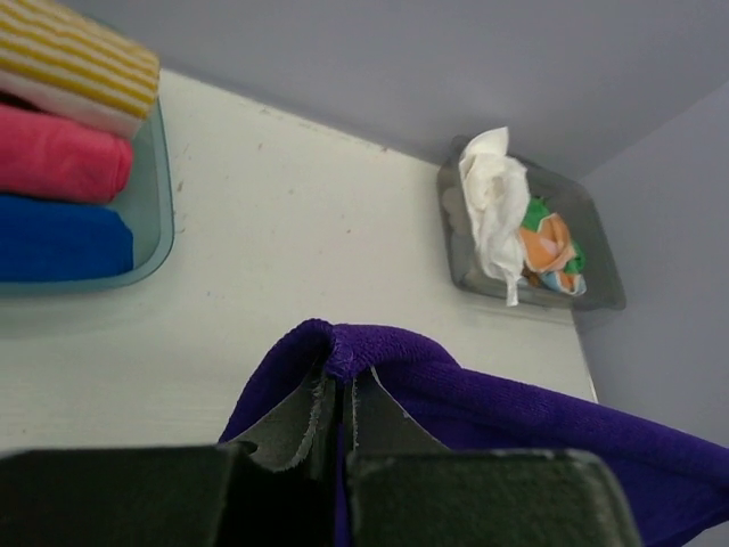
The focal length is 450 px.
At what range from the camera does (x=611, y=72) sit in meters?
0.752

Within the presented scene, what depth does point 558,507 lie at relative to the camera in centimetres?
3.1

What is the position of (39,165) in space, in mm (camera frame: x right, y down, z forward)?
(-330, -110, 435)

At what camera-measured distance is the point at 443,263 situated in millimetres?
794

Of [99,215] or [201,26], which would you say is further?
[201,26]

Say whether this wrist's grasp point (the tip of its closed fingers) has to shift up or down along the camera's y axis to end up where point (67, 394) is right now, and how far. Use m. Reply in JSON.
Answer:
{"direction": "down", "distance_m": 0.092}

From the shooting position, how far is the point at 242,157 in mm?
660

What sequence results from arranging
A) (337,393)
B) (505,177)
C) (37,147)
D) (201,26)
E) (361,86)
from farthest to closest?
1. (505,177)
2. (361,86)
3. (201,26)
4. (37,147)
5. (337,393)

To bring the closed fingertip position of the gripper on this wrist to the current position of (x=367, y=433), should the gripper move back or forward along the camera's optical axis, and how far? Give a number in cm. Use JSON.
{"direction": "back", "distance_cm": 7.0}

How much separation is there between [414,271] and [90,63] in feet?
1.684

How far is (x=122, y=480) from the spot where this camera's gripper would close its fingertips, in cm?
11.7

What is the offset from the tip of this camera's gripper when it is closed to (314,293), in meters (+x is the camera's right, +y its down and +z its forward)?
(-0.073, -0.001, 0.483)

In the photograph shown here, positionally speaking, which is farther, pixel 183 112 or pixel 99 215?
pixel 183 112

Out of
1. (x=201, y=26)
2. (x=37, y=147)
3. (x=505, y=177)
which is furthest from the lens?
(x=505, y=177)

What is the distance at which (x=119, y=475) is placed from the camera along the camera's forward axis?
0.105ft

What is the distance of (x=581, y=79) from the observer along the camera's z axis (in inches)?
30.00

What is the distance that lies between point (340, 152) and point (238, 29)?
0.242m

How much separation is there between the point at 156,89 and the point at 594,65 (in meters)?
0.675

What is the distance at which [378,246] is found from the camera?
73.1 cm

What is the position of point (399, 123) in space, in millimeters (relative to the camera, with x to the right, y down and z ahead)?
(50, -282, 815)

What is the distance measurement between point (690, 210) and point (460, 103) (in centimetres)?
48.5

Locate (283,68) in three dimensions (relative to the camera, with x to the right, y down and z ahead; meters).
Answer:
(-0.137, -0.322, 0.682)

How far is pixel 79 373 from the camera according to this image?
1.469 ft

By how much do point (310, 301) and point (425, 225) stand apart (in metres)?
0.292

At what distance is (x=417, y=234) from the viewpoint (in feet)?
2.588

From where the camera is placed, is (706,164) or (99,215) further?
(706,164)

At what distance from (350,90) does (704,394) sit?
2.657ft
